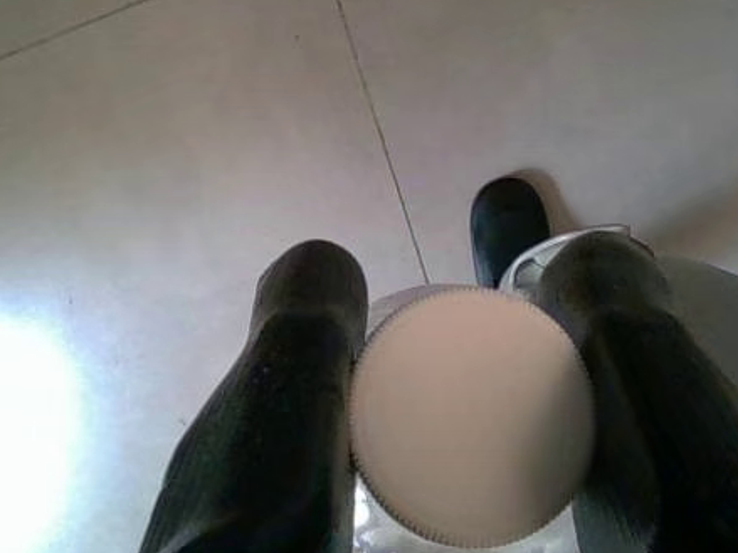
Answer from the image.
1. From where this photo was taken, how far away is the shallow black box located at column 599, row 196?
shallow black box not found
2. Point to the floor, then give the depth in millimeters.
column 113, row 182, 686 mm
